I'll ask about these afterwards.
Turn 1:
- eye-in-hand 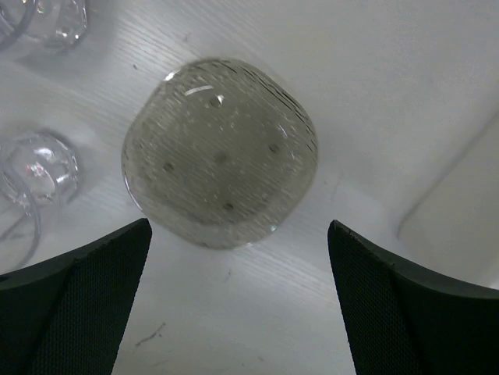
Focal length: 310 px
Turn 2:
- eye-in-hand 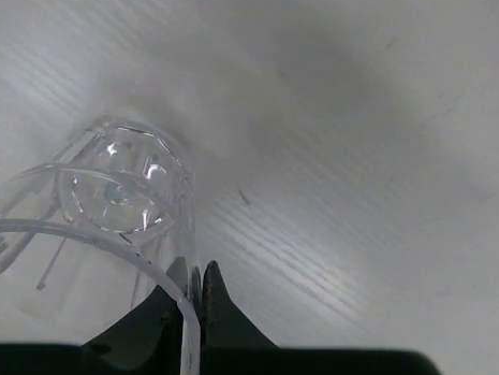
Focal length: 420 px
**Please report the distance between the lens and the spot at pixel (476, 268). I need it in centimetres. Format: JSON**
{"result_cm": 23.0}

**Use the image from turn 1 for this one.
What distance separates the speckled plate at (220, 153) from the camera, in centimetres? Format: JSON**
{"result_cm": 25.9}

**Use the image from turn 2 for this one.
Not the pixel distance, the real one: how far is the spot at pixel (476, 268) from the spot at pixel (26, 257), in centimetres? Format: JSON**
{"result_cm": 23.6}

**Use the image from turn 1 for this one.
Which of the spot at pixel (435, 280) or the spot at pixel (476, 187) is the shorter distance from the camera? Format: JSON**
{"result": "spot at pixel (435, 280)"}

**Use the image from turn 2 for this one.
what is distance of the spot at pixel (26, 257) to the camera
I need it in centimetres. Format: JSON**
{"result_cm": 20.4}

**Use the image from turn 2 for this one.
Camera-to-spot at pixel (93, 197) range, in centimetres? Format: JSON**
{"result_cm": 18.9}

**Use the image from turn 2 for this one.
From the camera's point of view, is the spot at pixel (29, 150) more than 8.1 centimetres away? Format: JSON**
{"result": true}

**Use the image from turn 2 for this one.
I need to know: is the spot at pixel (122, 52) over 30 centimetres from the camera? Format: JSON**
{"result": false}

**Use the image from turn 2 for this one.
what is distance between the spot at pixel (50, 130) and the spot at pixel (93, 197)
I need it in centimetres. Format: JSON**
{"result_cm": 3.5}

